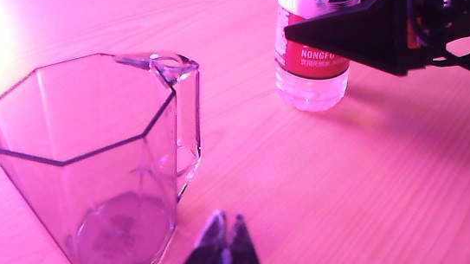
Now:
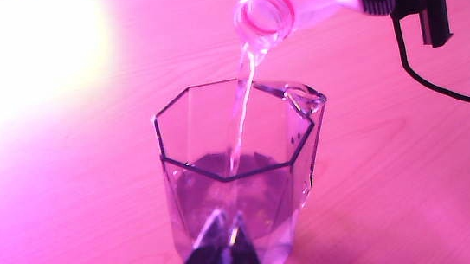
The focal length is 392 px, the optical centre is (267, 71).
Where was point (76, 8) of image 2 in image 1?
out of view
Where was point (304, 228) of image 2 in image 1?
[194, 200]
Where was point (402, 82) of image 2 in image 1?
hidden
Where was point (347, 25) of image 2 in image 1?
out of view
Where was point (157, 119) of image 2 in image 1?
out of view
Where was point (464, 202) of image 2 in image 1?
[352, 151]
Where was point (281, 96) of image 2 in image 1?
[148, 68]
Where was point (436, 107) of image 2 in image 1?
hidden
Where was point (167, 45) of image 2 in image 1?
[50, 28]
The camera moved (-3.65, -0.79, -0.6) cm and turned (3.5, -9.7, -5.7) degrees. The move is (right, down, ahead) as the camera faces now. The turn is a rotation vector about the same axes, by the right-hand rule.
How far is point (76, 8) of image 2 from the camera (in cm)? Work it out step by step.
Same point in image 1: out of view, so can't triangulate
Depth ≈ 58.4 cm
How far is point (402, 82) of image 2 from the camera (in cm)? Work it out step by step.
Same point in image 1: hidden, so can't triangulate
Depth ≈ 43.1 cm
